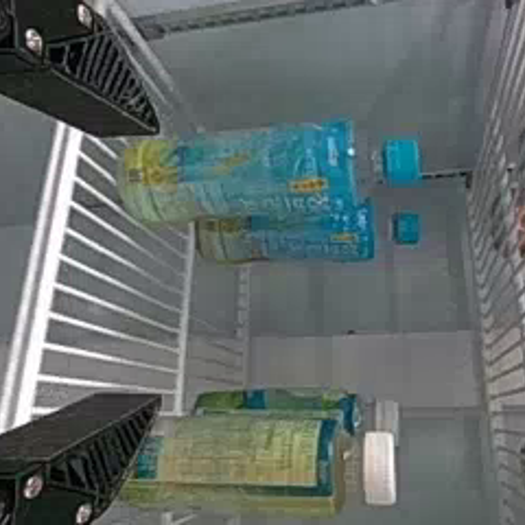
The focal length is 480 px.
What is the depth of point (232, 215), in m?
0.340
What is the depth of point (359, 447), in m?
0.291
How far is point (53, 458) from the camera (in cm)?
12.2
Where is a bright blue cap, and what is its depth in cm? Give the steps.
Position in the image: (401, 149)
Edges: (402, 141), (402, 184)
Span in pixels = 184 - 141 = 43 px
Real span: about 2.9 cm
Depth = focal length * real span / span in pixels = 480 * 2.9 / 43 = 32.4 cm
